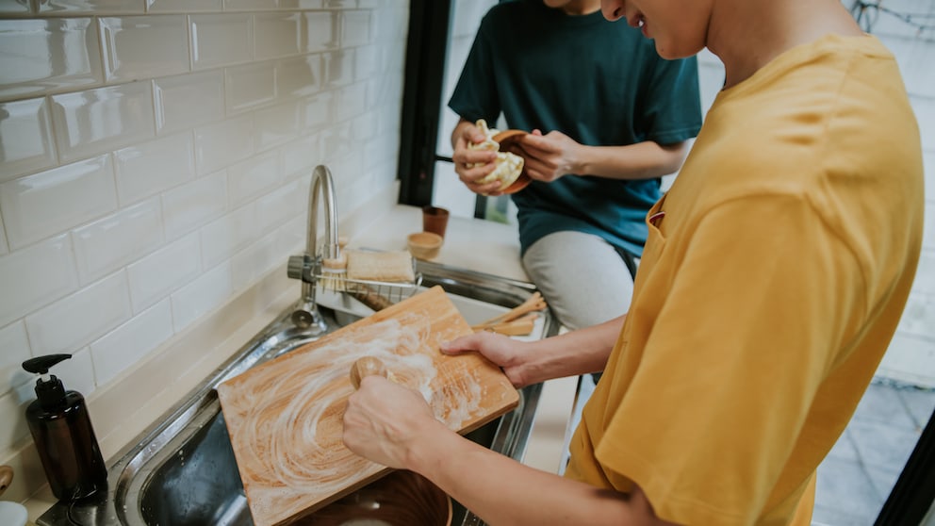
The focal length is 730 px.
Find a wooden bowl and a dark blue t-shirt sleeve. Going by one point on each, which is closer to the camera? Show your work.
Wooden bowl: at (513, 148), depth ≈ 142.9 cm
Dark blue t-shirt sleeve: at (477, 82), depth ≈ 160.6 cm
Comparison: 142.9 < 160.6
Closer to the camera: wooden bowl
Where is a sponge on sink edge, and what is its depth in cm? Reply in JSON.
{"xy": [380, 266], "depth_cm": 128.7}
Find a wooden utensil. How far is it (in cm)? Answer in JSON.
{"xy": [515, 312], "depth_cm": 130.8}
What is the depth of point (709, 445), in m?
0.62
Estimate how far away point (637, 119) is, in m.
1.54
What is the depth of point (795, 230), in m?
0.60
